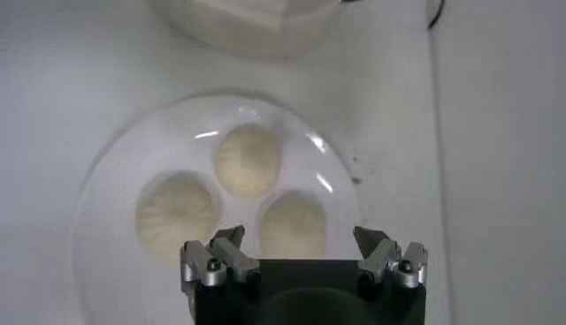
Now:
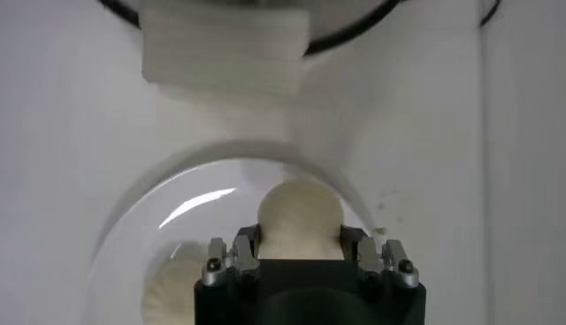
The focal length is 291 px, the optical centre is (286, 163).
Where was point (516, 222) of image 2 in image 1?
[514, 152]
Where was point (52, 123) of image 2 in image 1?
[63, 41]
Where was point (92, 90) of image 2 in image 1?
[106, 14]
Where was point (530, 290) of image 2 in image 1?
[533, 212]
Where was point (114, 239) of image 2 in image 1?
[121, 154]
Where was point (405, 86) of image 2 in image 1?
[404, 38]
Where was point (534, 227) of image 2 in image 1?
[533, 150]
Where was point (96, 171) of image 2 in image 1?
[105, 92]
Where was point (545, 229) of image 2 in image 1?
[543, 148]
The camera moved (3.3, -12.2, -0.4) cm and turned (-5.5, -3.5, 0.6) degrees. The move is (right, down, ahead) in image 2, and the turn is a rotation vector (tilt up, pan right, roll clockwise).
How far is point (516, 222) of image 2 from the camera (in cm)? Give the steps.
Same point in image 1: (514, 152)
Lens distortion: small
With the camera's turn undone = (514, 152) rotated by (5.5, 3.5, -0.6) degrees = (546, 120)
Shift in y = 120 - 222 = -102 px
Pixels from centre = 120 - 163 = -43 px
Depth = (focal length · move down - pixels from centre · move ahead) / shift = (291 · (-12.2) - (-43) · (-0.4)) / (-102) = (-3550.2 - 17.2) / (-102) = -3567.4 / (-102) = 35.0 cm
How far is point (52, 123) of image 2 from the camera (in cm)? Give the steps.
Same point in image 1: (63, 41)
Lens distortion: small
With the camera's turn undone = (63, 41) rotated by (5.5, 3.5, -0.6) degrees = (80, 15)
Shift in y = 15 - 123 = -108 px
Pixels from centre = 15 - 163 = -148 px
Depth = (focal length · move down - pixels from centre · move ahead) / shift = (291 · (-12.2) - (-148) · (-0.4)) / (-108) = (-3550.2 - 59.2) / (-108) = -3609.4 / (-108) = 33.4 cm
